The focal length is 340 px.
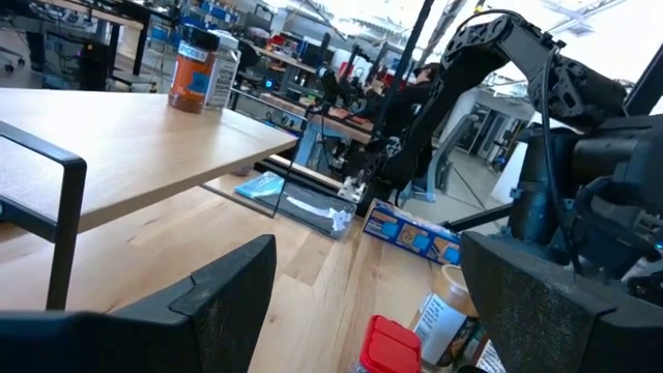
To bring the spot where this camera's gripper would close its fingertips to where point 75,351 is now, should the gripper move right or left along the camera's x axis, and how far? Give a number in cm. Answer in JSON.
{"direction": "left", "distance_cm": 3.9}

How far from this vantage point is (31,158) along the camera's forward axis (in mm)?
208

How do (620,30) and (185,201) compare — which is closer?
(185,201)

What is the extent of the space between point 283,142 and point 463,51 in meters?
0.326

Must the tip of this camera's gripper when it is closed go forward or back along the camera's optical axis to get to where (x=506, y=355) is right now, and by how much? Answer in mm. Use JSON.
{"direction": "back", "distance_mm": 28}

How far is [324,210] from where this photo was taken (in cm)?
67.6

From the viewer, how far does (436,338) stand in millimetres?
356

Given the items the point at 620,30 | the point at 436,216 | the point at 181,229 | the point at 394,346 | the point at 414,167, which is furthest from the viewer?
the point at 620,30

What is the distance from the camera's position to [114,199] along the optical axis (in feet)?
0.658

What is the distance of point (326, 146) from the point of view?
102.81 inches

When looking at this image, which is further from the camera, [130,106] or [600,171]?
[130,106]

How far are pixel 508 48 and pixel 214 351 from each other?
0.510 meters

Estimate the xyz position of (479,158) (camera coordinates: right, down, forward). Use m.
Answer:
(1.797, -0.395, 4.138)

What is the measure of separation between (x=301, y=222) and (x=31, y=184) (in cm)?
44.4

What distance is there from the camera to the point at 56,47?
3.022 m

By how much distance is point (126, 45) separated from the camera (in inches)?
151.64

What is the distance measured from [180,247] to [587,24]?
16.125 feet

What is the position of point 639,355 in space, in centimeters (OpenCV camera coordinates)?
(4.5, 2.4, 4.9)

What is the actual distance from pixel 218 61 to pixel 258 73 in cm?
325.6

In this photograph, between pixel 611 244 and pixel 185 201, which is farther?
pixel 185 201

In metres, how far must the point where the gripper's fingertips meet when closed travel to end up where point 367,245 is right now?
0.523

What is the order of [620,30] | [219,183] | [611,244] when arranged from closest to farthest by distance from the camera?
1. [611,244]
2. [219,183]
3. [620,30]

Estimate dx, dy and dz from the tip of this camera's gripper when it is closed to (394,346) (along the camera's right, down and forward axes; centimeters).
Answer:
(3.8, 10.6, 15.7)

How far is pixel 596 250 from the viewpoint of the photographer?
1.013 ft

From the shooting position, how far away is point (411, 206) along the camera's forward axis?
2.834 meters

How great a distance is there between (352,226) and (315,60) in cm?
340.0

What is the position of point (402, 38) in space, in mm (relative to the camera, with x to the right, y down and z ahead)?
(834, -1834, 4059)
